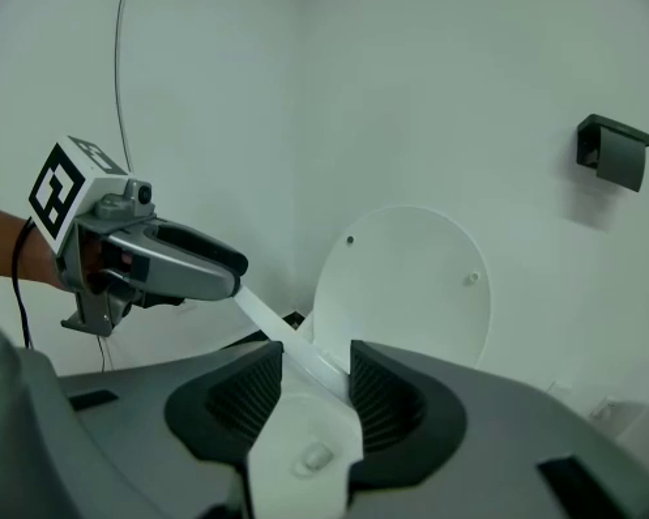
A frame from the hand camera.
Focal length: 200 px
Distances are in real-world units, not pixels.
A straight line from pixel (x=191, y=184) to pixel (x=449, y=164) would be 33.2 in long.
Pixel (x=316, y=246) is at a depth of 36.5 in.
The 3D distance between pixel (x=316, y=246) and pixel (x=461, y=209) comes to 24.3 in.
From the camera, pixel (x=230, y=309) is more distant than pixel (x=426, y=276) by 20.1 in.
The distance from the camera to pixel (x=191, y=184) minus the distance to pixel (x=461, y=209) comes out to 4.0 in.
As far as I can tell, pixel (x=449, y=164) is 18.7 in from the camera.
